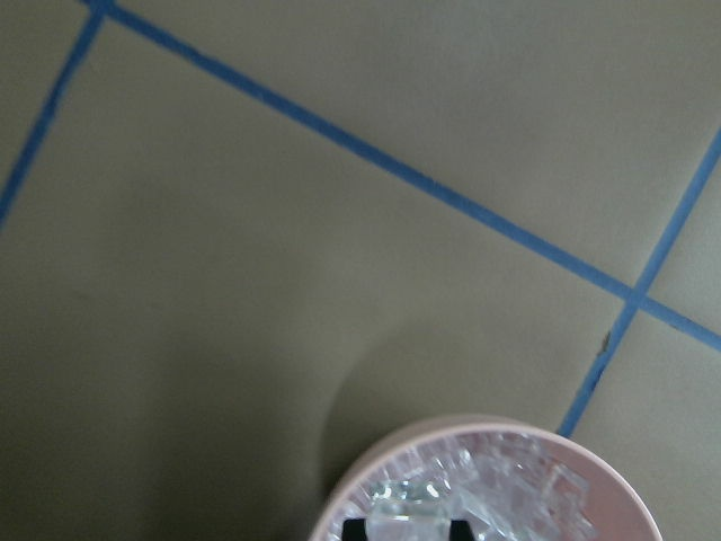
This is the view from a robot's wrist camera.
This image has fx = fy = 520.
<question>Please report the distance between the lens and the spot at pixel x=357, y=478.</question>
<answer>approx. 27.0 cm</answer>
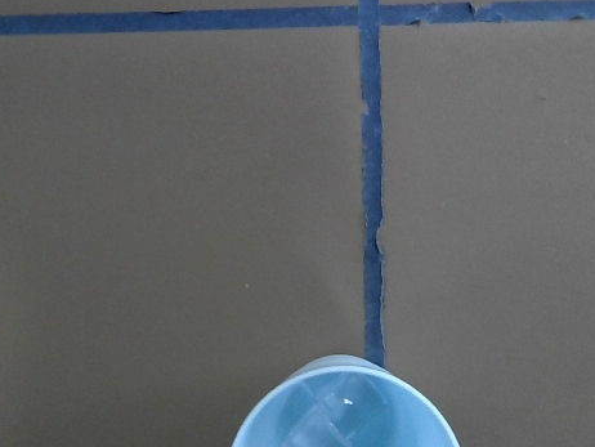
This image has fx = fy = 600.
<question>Please report the distance between the lens and the spot at pixel x=505, y=294.</question>
<answer>approx. 27.1 cm</answer>
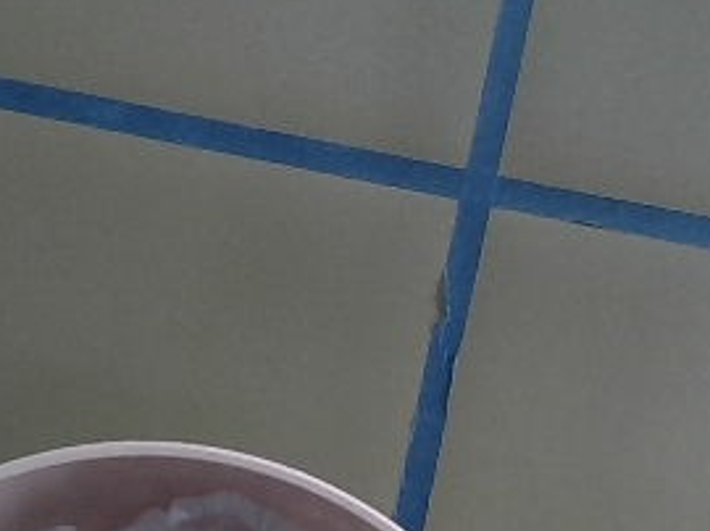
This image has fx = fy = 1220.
<question>Please report the distance between the lens and the spot at pixel x=290, y=403.</question>
<answer>approx. 38.1 cm</answer>
